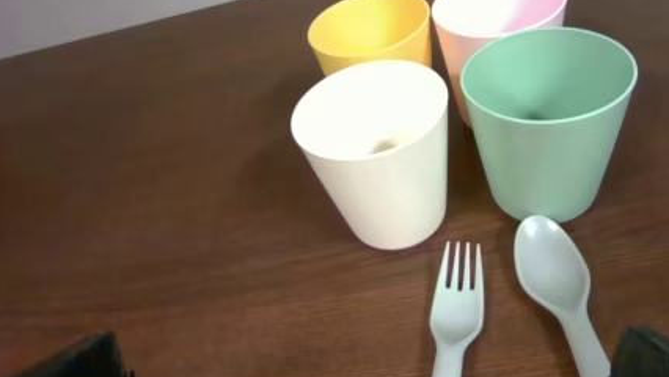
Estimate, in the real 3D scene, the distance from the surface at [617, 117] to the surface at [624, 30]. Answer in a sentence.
It comes to 20.4 centimeters.

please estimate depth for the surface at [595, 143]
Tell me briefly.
Looks like 21.7 centimeters.

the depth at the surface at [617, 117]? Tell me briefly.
Looks like 21.1 centimeters.

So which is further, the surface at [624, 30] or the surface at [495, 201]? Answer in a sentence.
It would be the surface at [624, 30].

